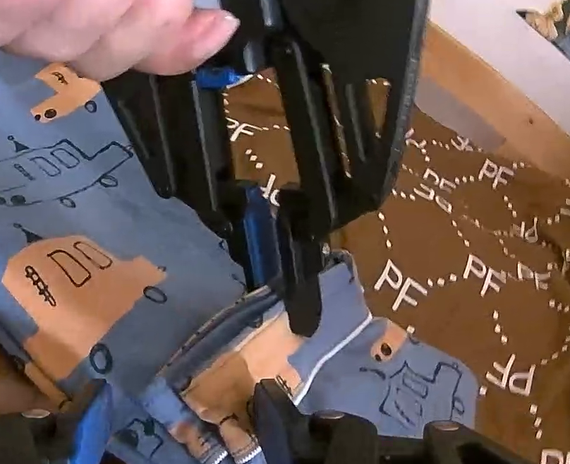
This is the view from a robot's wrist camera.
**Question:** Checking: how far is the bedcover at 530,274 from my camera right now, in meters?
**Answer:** about 0.387 meters

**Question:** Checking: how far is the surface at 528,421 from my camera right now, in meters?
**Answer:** about 0.284 meters

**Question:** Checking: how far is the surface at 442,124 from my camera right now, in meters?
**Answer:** about 0.588 meters

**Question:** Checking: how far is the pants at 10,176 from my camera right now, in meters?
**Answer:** about 0.221 meters

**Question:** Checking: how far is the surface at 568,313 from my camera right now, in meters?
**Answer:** about 0.341 meters

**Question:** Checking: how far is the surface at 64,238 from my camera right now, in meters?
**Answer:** about 0.193 meters

